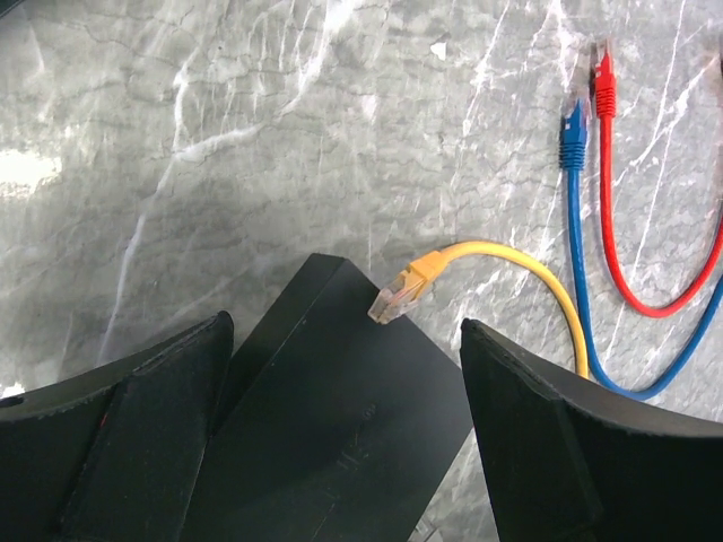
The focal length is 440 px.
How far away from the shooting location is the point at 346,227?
17.5 cm

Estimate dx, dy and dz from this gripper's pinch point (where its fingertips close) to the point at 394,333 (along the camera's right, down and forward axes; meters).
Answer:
(0.018, 0.004, 0.010)

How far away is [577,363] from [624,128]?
5.91 inches

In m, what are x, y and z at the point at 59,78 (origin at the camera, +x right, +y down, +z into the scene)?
(-0.083, -0.054, 0.121)

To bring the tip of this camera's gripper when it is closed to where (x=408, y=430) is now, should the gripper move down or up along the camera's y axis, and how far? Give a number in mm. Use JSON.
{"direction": "down", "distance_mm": 42}

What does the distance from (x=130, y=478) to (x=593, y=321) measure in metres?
0.274

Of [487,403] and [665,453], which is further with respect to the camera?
[487,403]

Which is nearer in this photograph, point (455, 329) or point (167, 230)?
point (167, 230)

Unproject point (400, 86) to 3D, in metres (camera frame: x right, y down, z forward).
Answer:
(0.017, -0.077, 0.181)

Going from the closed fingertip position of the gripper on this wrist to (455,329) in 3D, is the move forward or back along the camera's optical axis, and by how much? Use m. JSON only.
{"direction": "forward", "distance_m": 0.065}

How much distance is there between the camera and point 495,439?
0.359ft

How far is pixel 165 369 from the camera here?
0.102 metres

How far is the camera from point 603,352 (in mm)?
291

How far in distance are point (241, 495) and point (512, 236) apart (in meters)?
0.173

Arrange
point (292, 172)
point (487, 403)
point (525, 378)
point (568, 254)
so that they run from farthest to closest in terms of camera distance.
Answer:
point (568, 254), point (292, 172), point (487, 403), point (525, 378)

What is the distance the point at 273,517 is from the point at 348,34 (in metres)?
0.172

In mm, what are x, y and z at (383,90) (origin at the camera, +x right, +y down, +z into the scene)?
(10, -74, 177)

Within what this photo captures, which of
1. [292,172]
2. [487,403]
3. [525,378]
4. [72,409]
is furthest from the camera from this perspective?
[292,172]

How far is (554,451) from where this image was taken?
77 millimetres

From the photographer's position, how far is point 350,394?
0.151 meters

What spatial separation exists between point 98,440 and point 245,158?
0.332 ft

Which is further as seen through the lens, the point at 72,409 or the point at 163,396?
the point at 163,396

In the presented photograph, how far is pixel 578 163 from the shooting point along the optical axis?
0.240m

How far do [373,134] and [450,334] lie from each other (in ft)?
0.326

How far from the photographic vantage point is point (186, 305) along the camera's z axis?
145 millimetres

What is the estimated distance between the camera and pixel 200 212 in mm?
145

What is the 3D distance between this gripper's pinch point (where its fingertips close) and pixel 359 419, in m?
0.034
